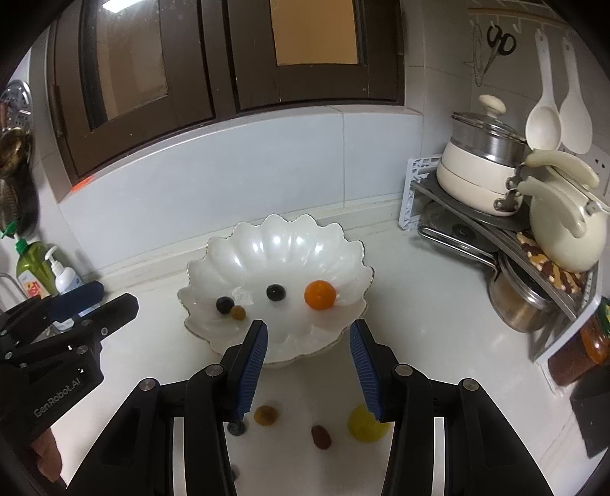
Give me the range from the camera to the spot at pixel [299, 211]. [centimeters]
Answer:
That's 45.7 cm.
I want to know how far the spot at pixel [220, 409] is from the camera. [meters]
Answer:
Somewhere near 0.061 m.
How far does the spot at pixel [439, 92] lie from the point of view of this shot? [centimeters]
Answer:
Maybe 34.1 cm.
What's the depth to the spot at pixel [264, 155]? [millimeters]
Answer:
Somewhere near 365 mm.
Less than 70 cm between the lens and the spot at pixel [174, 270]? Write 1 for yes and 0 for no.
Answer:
1
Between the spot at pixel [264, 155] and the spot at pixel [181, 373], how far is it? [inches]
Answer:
They're about 14.6 in apart.
